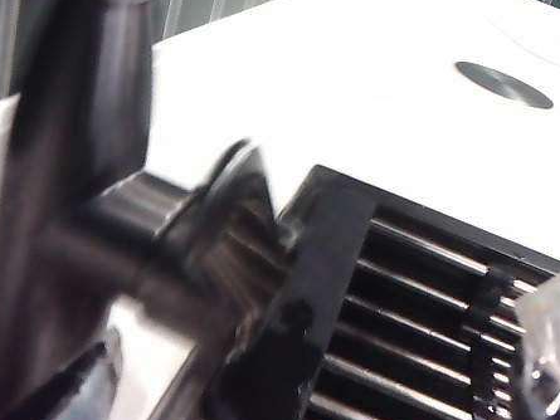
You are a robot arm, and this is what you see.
Relative to my fingers, the faucet at <93, 230> is on my left.
Measured from the camera, the faucet at <93, 230> is 0.159 m away.
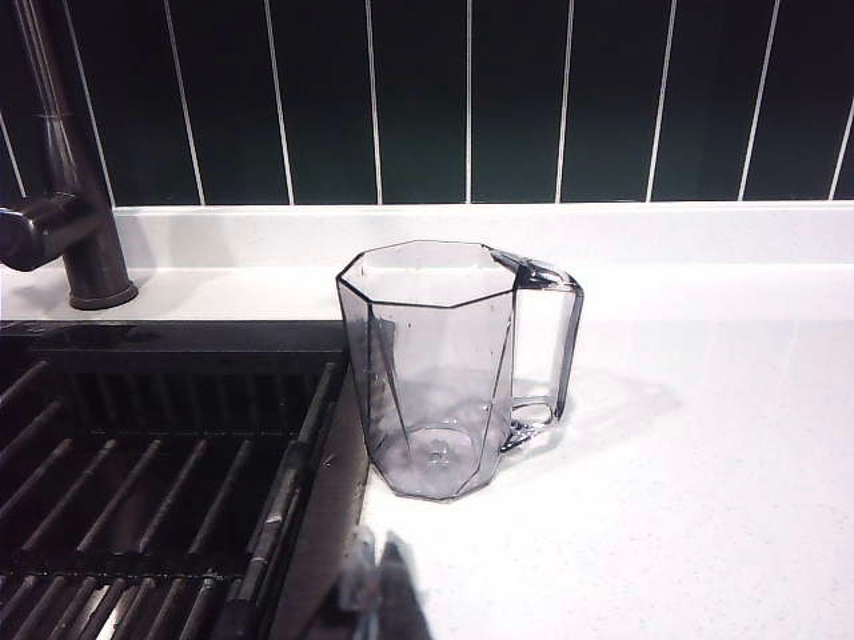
Relative to my fingers, the faucet is on my left.
Measured from the camera, the ribbed black drainer rack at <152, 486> is 0.387 m away.
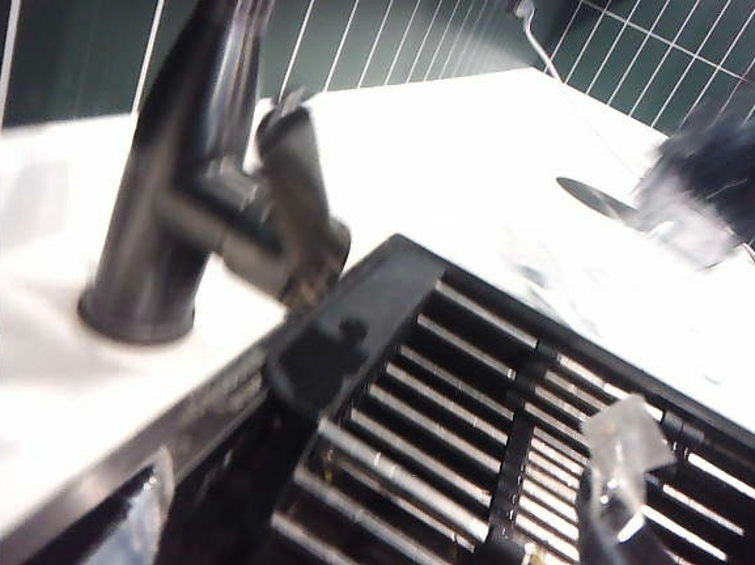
Relative to my fingers, the faucet is on my left.
Measured from the camera, the faucet is 0.217 m away.
